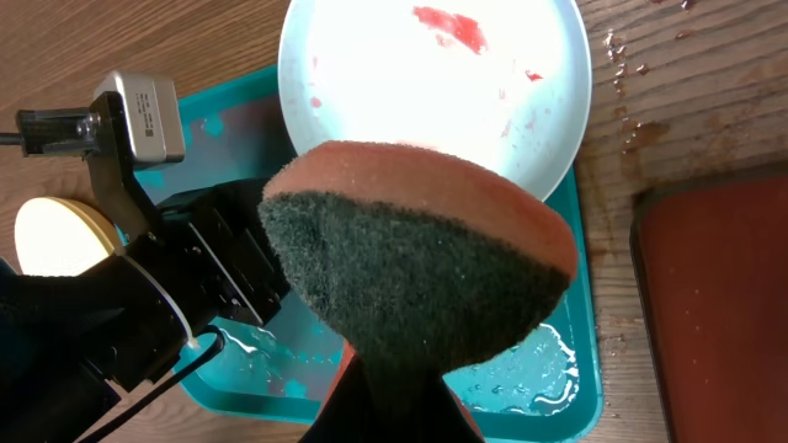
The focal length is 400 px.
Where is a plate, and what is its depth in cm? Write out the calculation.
Position in the image: (452, 78)
Endpoints: (282, 100), (589, 100)
Size in the image = 589 - 282 = 307 px
Actual size ≈ 18.6 cm
Distance = focal length · actual size / size in the image = 400 · 18.6 / 307 = 24.2 cm
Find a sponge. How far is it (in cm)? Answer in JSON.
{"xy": [427, 256], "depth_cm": 6.7}
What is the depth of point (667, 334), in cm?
24.5
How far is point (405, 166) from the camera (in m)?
0.07
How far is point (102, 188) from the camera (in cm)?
19.6
